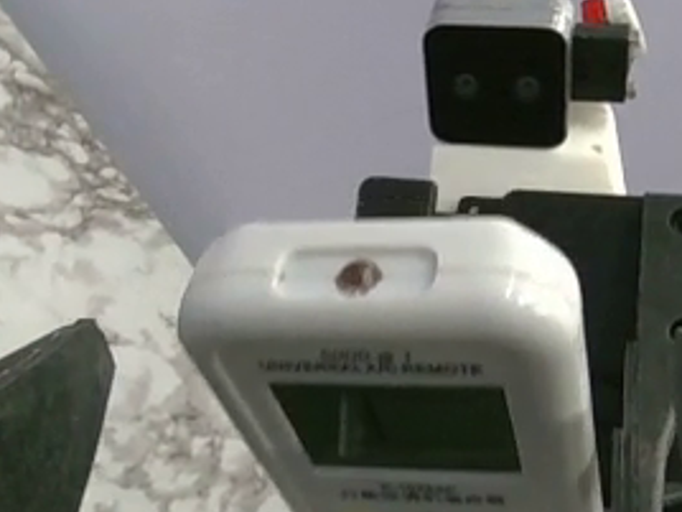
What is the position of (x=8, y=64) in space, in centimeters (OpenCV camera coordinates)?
(-24.9, -14.4, 77.2)

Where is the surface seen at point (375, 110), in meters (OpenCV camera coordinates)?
(0.028, -0.116, 0.797)

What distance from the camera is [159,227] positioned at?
32.23 inches

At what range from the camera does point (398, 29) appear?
2.553 feet

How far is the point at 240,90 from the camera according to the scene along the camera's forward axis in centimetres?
82.0

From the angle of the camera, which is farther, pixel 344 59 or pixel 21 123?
pixel 344 59

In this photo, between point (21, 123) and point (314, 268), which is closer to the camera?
point (314, 268)

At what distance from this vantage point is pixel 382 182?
0.279 m

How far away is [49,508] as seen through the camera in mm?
137

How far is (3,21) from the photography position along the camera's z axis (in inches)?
31.82

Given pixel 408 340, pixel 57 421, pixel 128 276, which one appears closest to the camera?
pixel 408 340

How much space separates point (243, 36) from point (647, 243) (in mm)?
606

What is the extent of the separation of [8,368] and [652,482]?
13.1cm

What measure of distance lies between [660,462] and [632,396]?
0.069 feet

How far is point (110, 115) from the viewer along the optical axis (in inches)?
33.47

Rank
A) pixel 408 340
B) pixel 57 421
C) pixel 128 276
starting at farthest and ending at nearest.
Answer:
1. pixel 128 276
2. pixel 57 421
3. pixel 408 340

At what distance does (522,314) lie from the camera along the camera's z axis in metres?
0.109

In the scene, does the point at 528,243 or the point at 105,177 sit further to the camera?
the point at 105,177

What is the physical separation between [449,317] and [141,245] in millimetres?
690

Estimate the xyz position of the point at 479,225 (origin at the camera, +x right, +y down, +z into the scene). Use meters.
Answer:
(0.016, -0.004, 0.115)

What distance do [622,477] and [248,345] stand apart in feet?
0.381

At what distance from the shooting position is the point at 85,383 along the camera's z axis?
0.151 m
